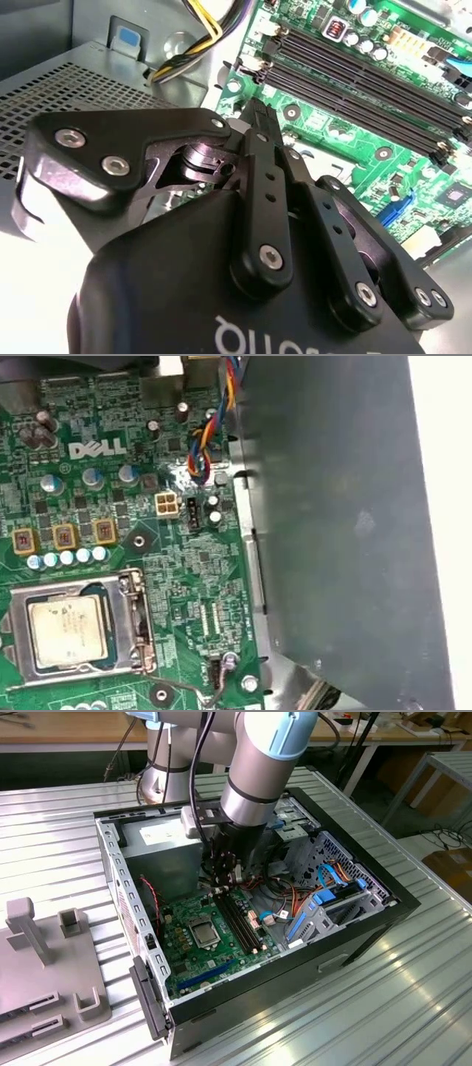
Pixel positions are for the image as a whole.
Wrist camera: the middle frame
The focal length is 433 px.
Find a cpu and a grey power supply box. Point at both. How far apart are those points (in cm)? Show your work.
Cpu: pixel (67, 631), depth: about 20.1 cm
Grey power supply box: pixel (398, 519), depth: about 8.5 cm
Offset in the image plane: about 11.1 cm
Depth offset = 20.1 - 8.5 = 11.6 cm
Total distance = sqrt(offset in the image plane^2 + depth offset^2) = sqrt(11.1^2 + 11.6^2) = 16.1 cm
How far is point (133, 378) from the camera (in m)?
0.21
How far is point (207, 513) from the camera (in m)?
0.21
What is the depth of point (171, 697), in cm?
21.2
